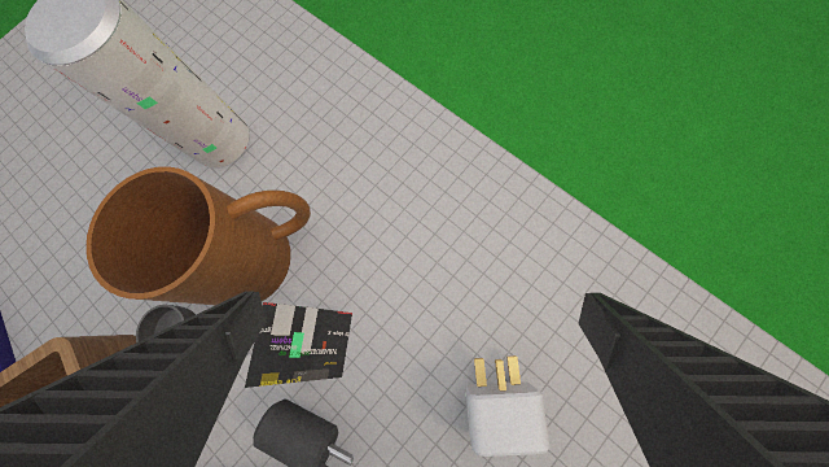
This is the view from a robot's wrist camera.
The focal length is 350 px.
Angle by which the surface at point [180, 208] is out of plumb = 0°
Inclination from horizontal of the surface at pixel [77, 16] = 0°
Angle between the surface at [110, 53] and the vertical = 0°
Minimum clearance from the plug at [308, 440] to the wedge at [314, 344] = 0.017 m
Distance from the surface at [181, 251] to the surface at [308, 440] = 0.163 m
